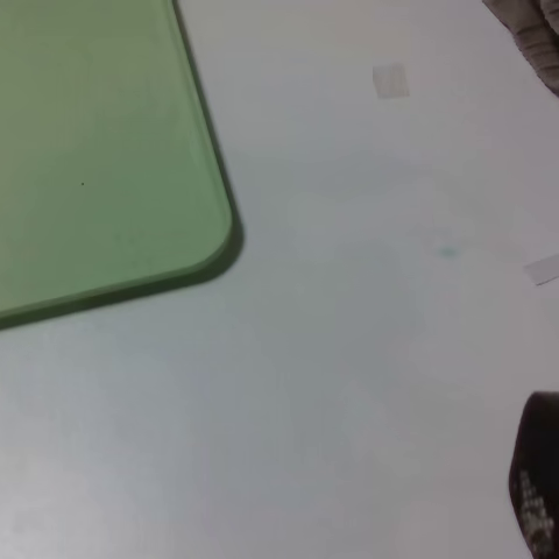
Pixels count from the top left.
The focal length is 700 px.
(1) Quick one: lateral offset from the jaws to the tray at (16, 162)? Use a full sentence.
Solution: Measured sideways from the fingers, the position of the tray is 113mm to the left.
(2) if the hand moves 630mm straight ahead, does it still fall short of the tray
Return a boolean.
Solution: false
